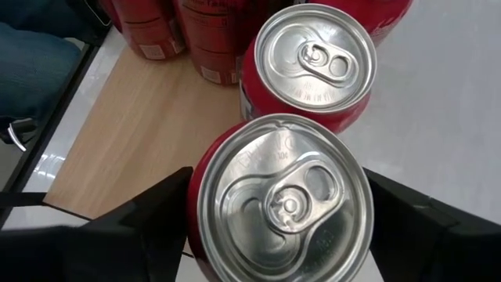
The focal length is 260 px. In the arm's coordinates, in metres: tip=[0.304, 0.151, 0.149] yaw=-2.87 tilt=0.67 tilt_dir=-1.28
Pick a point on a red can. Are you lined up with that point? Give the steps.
Red can: at (282, 204)
Spot straight below the gripper: (274, 184)
Gap right in the image ≈ -0.001 m
Gap up in the image ≈ -0.010 m
Image right, in the arm's axes = (cos(yaw), sin(yaw)) = (cos(-2.87), sin(-2.87)) = (-0.963, -0.268)
Image up, in the arm's axes = (-sin(yaw), cos(yaw)) = (0.268, -0.963)
Move = gap right * image right + gap up * image up = -0.001 * (-0.963, -0.268) + (-0.010) * (0.268, -0.963) = (-0.002, 0.010) m
New position = tip + move = (0.304, 0.151) + (-0.002, 0.010) = (0.302, 0.161) m
Distance to move = sqrt((-0.002)^2 + 0.010^2) = 0.010 m
Lined up (within 0.02 m)? 0.010 < 0.02, so yes
